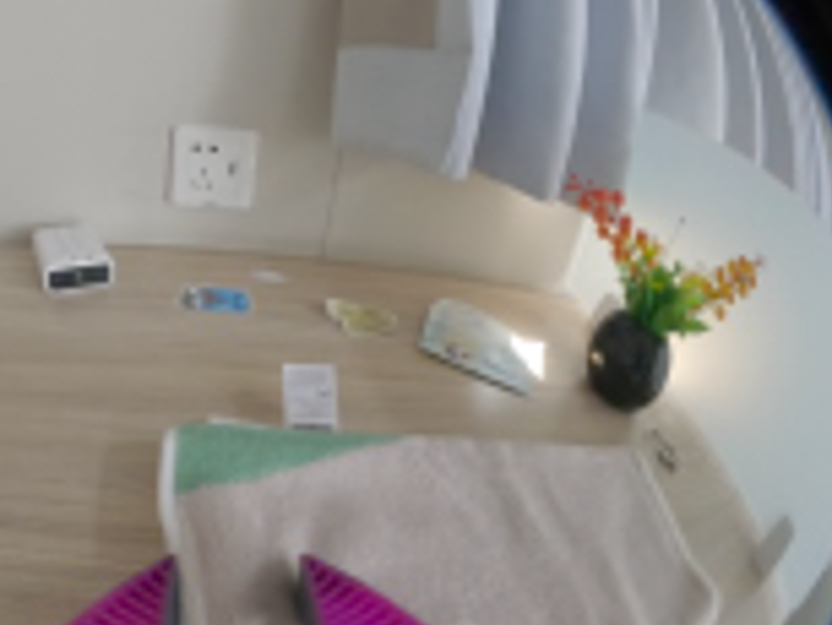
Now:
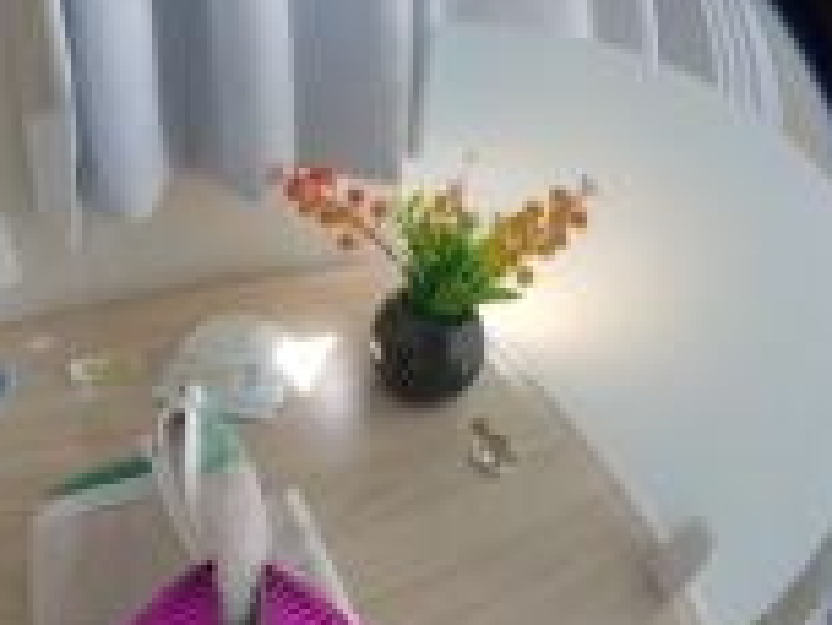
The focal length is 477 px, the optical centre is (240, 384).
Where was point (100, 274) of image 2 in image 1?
[330, 229]
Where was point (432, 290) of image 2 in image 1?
[653, 312]
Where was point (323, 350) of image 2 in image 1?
[539, 351]
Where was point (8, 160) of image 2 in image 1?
[283, 83]
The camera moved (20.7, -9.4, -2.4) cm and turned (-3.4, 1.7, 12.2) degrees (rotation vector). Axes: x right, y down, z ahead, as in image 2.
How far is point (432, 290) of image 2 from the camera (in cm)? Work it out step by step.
Same point in image 1: (653, 312)
Lens distortion: too large to triangulate
Estimated depth ≈ 34.4 cm
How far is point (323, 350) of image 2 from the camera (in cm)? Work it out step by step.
Same point in image 1: (539, 351)
Lens distortion: too large to triangulate
Estimated depth ≈ 45.6 cm
